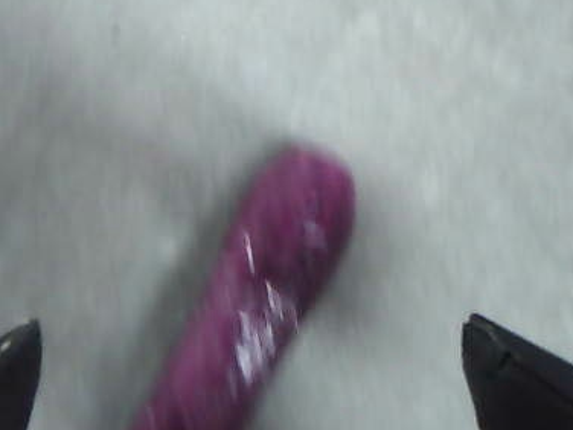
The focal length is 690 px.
Side offset from my fingertips to the purple eggplant seen at (288,237) (cm)?
My estimate is 1.2 cm to the right.
Compute the distance along the gripper's forward axis from the finger tips to the purple eggplant seen at (288,237). Report lengths in cm.
9.6 cm or so.
